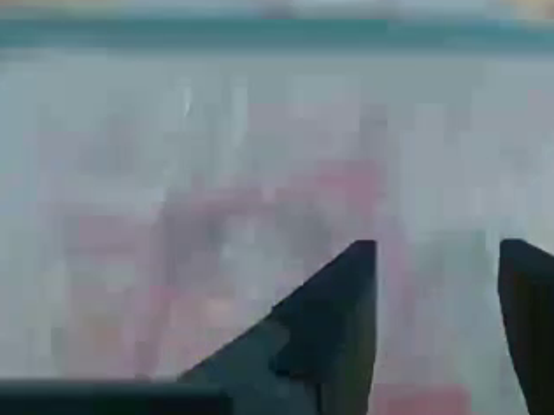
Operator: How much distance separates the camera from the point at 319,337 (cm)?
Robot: 6.8 centimetres
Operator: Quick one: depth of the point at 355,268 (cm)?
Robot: 9.0 centimetres
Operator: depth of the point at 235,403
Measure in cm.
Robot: 3.6 centimetres
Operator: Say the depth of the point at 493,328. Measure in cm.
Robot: 20.7 centimetres
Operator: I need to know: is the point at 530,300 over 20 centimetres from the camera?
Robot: no
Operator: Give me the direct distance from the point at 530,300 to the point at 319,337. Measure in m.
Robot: 0.037 metres
